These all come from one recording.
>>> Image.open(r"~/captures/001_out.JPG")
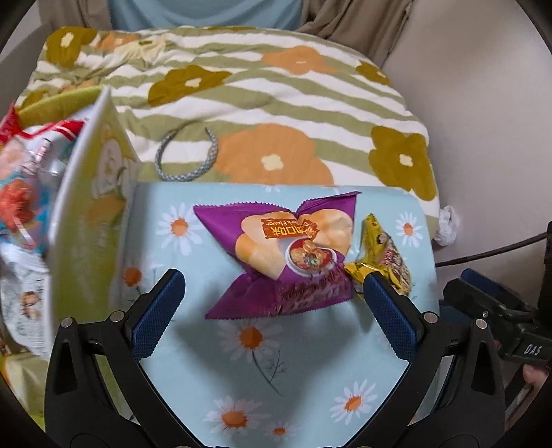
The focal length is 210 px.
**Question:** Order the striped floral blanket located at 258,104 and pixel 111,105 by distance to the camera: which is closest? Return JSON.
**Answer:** {"estimate": "pixel 111,105"}

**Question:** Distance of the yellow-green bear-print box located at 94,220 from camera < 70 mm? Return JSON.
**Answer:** {"estimate": false}

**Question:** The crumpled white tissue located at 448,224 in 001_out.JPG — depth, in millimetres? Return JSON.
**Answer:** {"estimate_mm": 604}

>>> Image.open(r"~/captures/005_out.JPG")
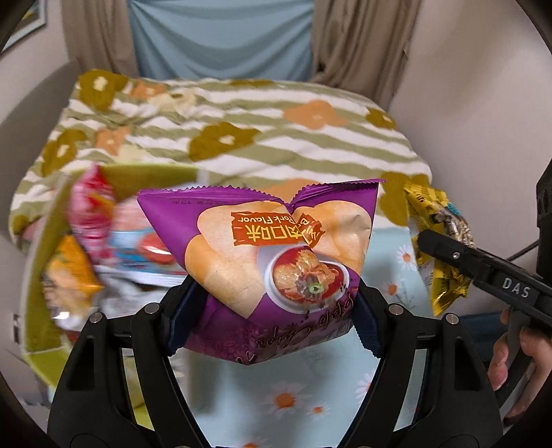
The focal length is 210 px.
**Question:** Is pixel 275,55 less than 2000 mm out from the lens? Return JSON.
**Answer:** {"estimate": true}

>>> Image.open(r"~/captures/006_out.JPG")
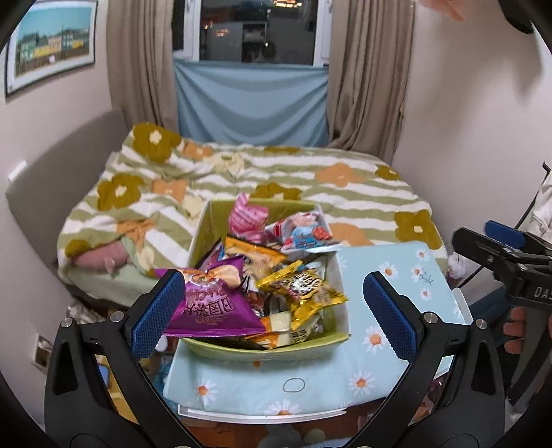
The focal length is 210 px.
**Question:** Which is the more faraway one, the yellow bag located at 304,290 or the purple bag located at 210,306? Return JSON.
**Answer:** {"estimate": "yellow bag"}

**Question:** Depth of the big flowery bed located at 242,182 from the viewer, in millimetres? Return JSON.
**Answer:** {"estimate_mm": 1067}

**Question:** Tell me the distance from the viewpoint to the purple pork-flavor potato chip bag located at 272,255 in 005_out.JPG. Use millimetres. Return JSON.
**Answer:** {"estimate_mm": 71}

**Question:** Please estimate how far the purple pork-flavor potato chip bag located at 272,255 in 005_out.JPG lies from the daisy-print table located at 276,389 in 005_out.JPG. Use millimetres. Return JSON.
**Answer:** {"estimate_mm": 262}

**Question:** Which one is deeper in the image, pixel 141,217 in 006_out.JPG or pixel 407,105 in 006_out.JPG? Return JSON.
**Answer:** {"estimate": "pixel 407,105 in 006_out.JPG"}

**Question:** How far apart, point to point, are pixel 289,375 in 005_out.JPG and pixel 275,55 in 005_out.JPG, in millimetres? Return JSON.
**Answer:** {"estimate_mm": 1523}

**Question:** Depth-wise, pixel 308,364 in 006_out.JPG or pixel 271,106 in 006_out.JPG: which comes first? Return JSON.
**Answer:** {"estimate": "pixel 308,364 in 006_out.JPG"}

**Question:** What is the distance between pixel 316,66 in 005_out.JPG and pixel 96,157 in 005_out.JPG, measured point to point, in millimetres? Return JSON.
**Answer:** {"estimate_mm": 1232}

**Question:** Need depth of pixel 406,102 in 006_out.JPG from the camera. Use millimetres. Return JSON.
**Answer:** {"estimate_mm": 1220}

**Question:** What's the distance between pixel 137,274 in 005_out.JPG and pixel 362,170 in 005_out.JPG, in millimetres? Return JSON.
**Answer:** {"estimate_mm": 728}

